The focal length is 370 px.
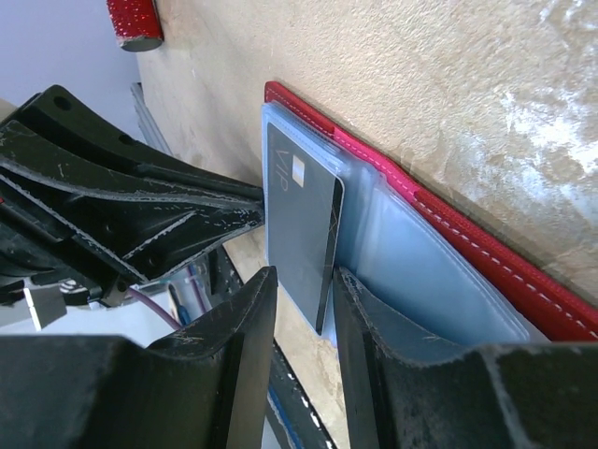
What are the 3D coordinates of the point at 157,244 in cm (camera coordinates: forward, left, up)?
(20.3, 8.2, -0.8)

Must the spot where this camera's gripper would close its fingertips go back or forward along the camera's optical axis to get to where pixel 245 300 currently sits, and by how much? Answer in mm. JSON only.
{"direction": "back", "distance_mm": 46}

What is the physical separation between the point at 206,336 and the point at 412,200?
6.7 centimetres

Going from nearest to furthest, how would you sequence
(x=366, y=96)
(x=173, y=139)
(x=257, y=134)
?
(x=366, y=96) → (x=257, y=134) → (x=173, y=139)

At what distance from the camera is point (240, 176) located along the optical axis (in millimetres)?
248

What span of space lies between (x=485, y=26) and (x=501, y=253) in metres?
0.050

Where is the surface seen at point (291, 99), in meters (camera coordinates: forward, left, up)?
(0.153, 0.006, 0.054)

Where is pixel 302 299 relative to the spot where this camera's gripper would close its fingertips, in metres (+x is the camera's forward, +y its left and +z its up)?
(0.026, 0.001, -0.015)

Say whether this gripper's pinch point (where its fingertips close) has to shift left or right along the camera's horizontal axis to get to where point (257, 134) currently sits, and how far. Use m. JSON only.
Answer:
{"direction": "left", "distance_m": 0.026}

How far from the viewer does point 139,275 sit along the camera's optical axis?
0.202m

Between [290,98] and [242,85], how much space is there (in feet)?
0.206

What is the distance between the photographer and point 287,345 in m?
0.257

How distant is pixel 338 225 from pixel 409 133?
0.040 m

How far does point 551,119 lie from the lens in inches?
2.81

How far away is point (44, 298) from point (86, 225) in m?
1.236

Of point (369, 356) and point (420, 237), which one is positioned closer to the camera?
point (369, 356)

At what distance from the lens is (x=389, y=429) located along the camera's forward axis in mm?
63

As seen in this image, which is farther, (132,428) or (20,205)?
(20,205)

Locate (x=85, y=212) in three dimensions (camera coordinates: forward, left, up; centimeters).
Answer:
(18.0, 10.9, 0.9)

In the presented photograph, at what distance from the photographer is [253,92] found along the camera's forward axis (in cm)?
19.2

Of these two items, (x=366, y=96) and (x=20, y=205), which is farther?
(x=20, y=205)

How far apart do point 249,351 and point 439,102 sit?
7.8 cm

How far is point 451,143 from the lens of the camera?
9.4 centimetres

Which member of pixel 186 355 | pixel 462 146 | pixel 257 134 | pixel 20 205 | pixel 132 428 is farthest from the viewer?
pixel 257 134

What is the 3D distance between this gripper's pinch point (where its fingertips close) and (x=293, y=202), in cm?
3.0

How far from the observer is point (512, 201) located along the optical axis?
83 millimetres

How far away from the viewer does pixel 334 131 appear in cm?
13.2
